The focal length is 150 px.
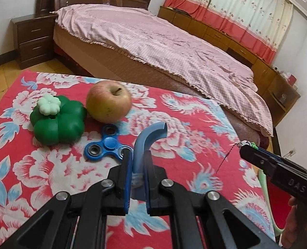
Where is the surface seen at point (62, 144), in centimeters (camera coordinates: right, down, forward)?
(-13.0, 3.0, 18.5)

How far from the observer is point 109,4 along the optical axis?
1465mm

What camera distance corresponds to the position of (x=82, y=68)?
102.7 cm

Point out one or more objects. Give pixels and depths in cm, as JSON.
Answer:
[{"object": "apple", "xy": [108, 99], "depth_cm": 19.9}, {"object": "blue fidget spinner", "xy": [106, 146], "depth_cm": 20.0}, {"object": "red flowered tablecloth", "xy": [20, 173], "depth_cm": 12.7}, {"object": "nightstand", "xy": [32, 39], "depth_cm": 85.1}]

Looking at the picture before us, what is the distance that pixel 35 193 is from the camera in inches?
4.87

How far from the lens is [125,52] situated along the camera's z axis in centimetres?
75.9

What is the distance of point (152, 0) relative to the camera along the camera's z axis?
2.188 meters

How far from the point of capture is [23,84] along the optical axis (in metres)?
0.222

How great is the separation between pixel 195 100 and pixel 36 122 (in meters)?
0.371

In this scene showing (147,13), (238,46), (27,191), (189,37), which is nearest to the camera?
(27,191)

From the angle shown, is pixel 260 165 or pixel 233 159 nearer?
pixel 260 165

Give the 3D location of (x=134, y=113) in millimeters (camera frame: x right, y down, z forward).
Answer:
(-37, -21, 280)

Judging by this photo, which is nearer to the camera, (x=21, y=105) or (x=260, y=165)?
(x=260, y=165)

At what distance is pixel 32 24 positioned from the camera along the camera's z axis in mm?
743

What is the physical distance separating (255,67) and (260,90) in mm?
445

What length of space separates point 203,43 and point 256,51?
1.700m

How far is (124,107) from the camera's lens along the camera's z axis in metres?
0.213

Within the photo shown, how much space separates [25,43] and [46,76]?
4.031ft
